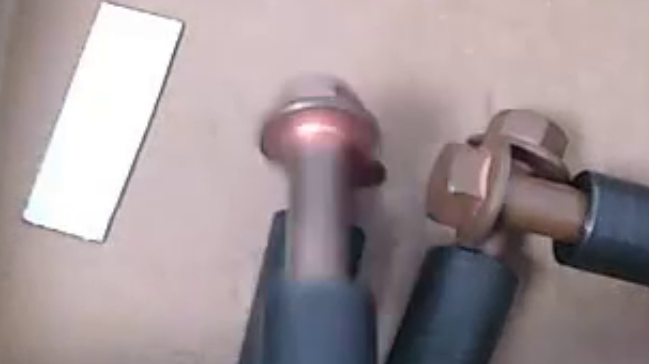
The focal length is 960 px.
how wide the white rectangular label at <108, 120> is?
1.9 cm.
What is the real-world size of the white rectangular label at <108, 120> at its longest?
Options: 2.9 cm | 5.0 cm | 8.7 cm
5.0 cm
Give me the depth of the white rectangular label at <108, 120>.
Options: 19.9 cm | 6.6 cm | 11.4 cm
19.9 cm
